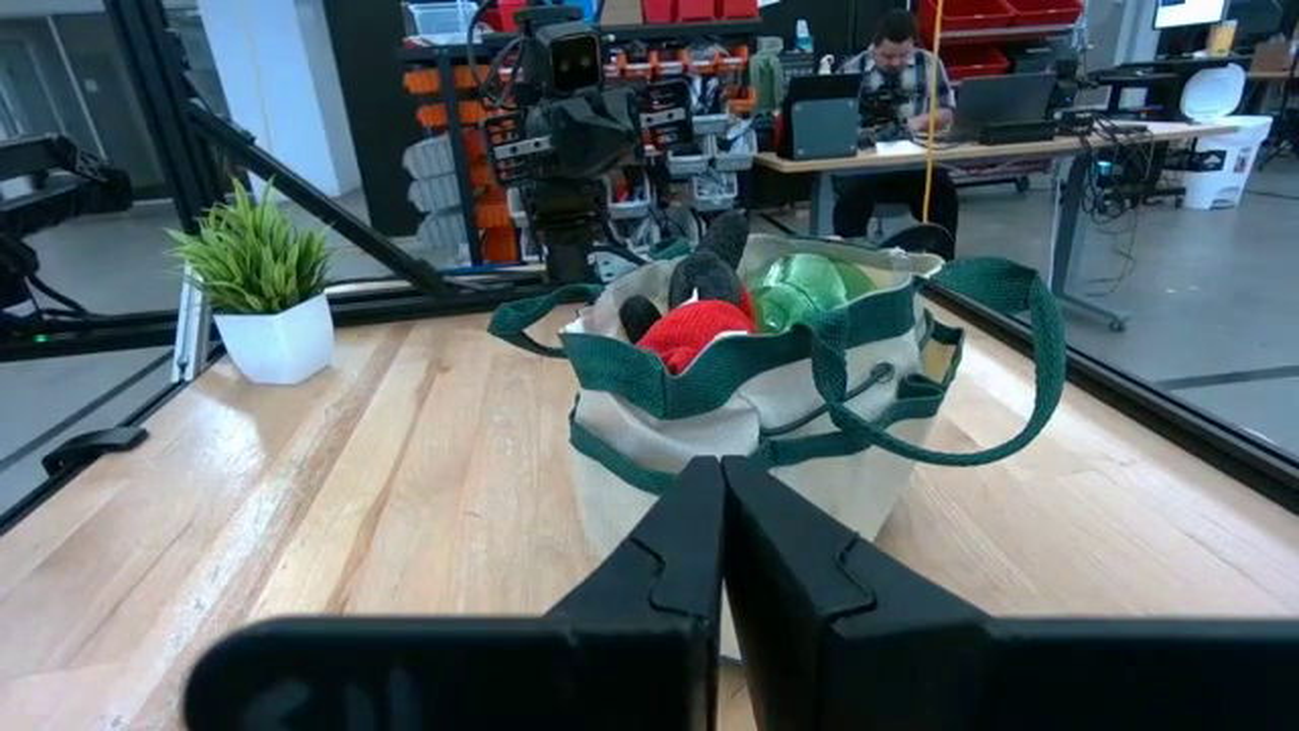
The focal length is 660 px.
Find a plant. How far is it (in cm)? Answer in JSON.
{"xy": [258, 262], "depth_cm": 52.8}
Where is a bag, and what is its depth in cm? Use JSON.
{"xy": [808, 394], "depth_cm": 24.1}
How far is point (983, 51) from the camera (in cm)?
449.8
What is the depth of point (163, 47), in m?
0.586
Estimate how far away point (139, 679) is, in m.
0.287
